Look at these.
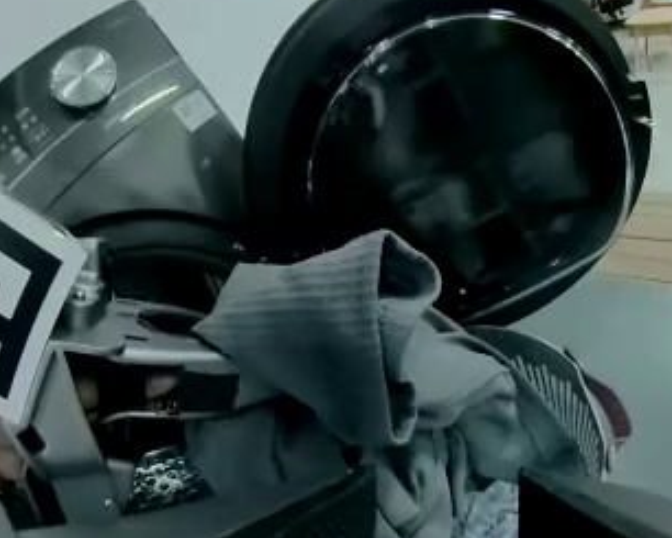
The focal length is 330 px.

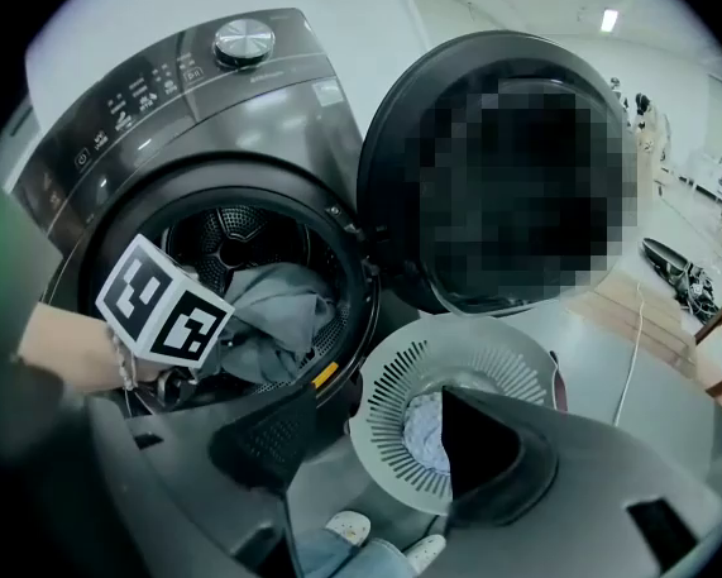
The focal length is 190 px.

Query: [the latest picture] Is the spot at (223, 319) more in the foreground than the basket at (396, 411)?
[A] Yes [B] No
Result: A
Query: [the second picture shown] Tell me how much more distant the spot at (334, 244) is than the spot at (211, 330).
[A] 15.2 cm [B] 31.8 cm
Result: A
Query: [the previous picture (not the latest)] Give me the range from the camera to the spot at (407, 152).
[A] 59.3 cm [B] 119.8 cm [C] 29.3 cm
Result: C
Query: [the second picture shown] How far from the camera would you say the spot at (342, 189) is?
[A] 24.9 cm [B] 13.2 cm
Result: A
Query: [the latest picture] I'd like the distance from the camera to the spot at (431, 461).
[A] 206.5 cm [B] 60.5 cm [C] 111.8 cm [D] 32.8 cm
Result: D
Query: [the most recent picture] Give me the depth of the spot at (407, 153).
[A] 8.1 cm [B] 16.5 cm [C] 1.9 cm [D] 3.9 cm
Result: B
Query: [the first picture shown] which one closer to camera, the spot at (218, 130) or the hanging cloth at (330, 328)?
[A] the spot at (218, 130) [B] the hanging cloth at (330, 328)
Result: B
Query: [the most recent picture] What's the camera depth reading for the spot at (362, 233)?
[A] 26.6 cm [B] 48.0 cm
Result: A
